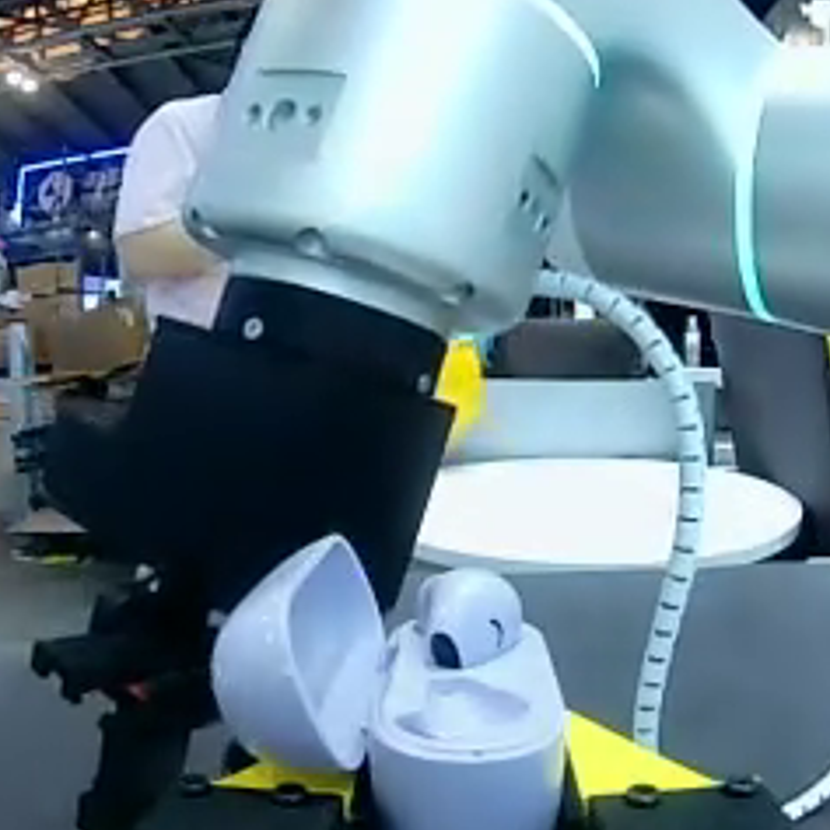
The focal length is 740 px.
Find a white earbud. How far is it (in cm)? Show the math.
Location: (467, 607)
Edges: (456, 573), (485, 660)
Span in pixels = √((485 - 456)² + (660 - 573)²) = 92 px
Actual span ≈ 1.3 cm
Distance from the camera = focal length × actual span / span in pixels = 740 × 1.3 / 92 = 10.5 cm
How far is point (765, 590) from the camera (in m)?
0.58
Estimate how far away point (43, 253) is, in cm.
487.2
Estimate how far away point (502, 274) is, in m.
0.16
